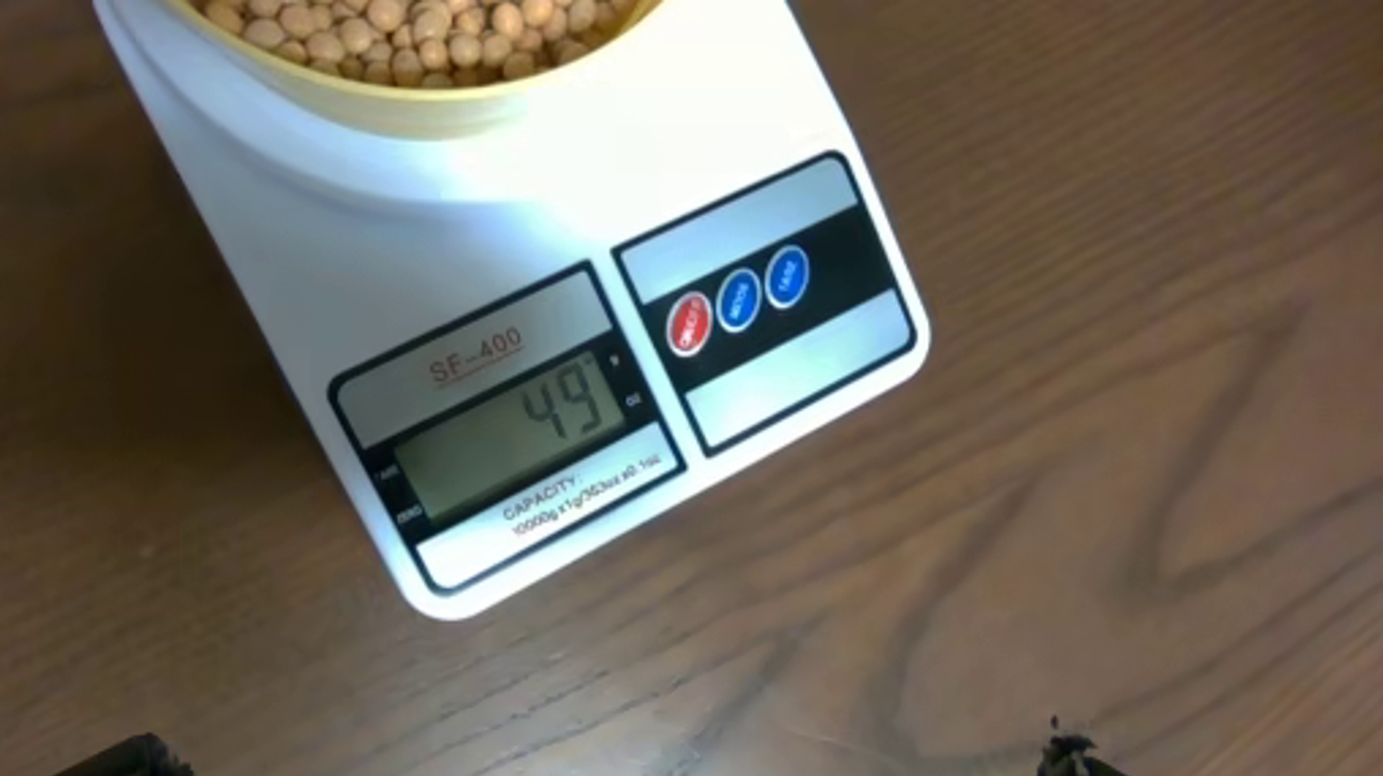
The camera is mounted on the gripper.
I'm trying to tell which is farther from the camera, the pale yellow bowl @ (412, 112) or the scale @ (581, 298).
That's the scale.
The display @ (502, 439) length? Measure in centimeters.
5.0 cm end to end.
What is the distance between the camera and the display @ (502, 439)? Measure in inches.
The depth is 8.0 in.
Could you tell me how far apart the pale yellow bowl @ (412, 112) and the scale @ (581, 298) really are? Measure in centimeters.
It comes to 5.8 cm.
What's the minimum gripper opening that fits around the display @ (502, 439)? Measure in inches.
Approximately 0.8 in.
